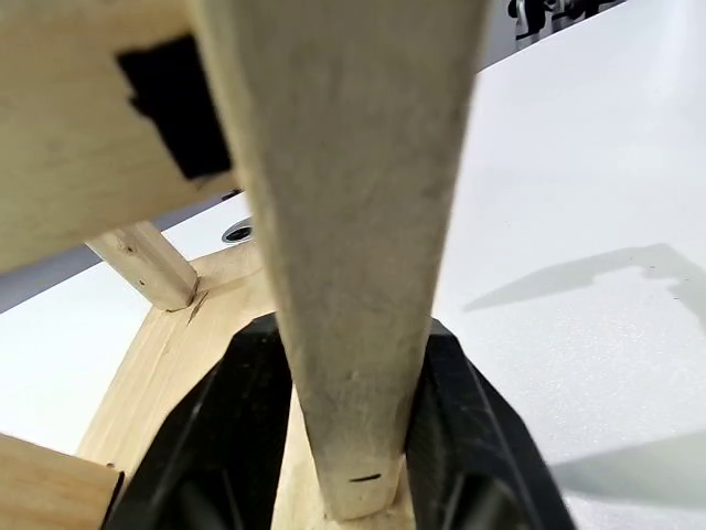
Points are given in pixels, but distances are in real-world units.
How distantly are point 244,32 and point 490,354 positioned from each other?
0.495 feet

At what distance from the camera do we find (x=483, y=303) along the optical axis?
0.577 feet

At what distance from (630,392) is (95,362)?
0.314m

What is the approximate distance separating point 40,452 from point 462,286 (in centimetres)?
19.5

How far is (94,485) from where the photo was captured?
12.9 centimetres

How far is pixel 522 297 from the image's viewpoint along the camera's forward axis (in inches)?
6.74

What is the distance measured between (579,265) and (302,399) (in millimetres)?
176

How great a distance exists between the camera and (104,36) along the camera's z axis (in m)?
0.038

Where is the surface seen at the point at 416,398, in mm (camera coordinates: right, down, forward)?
(13, 22, 68)

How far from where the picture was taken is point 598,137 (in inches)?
11.05

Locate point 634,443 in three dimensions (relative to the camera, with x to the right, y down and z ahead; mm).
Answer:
(92, 50, 109)

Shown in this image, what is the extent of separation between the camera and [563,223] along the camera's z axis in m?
0.208

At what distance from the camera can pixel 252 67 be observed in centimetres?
2.9

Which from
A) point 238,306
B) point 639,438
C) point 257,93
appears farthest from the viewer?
point 238,306

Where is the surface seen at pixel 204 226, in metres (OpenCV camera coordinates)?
(-0.176, -0.074, 0.398)

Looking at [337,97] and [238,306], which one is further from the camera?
[238,306]

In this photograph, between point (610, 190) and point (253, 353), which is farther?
point (610, 190)

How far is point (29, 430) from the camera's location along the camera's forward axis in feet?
0.689

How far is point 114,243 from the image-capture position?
206mm

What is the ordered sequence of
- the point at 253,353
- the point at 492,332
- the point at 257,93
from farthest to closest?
the point at 492,332, the point at 253,353, the point at 257,93

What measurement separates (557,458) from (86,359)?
30.3 centimetres

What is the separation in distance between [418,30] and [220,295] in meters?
0.237

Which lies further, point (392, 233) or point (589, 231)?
point (589, 231)
